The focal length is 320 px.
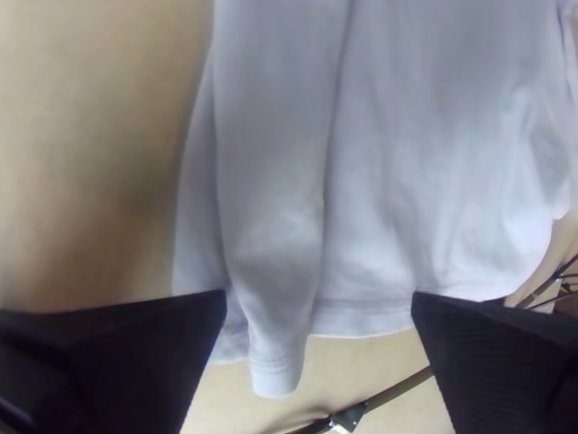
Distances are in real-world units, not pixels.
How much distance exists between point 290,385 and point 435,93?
0.18 meters

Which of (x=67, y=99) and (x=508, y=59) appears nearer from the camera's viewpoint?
(x=67, y=99)

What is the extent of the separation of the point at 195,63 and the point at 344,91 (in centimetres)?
6.7

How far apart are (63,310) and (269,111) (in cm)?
12.2

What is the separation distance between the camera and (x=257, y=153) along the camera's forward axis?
12.4 cm

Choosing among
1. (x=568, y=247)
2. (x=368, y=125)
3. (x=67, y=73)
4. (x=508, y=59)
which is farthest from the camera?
(x=568, y=247)

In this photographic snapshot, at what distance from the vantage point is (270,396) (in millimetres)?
144

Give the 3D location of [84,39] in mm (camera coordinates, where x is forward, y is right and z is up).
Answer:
(89, -80, 67)

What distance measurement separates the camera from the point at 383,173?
0.15 meters

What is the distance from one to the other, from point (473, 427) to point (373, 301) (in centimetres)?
10.8

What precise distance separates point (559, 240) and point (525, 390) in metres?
0.38

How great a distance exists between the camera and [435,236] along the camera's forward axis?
179 mm

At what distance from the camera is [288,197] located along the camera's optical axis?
0.428 feet

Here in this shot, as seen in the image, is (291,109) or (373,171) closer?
(291,109)

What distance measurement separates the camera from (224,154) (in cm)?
12.0

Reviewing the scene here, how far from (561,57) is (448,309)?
1.129 ft

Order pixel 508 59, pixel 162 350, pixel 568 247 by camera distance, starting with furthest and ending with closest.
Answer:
pixel 568 247 → pixel 508 59 → pixel 162 350

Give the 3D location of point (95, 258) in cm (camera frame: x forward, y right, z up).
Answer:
(11.0, -7.9, -1.6)

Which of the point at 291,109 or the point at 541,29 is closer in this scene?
the point at 291,109

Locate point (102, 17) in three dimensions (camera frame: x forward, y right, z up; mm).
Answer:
(89, -74, 76)

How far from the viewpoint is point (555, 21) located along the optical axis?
197 mm

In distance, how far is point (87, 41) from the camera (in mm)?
90

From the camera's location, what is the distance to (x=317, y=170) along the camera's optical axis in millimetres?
134
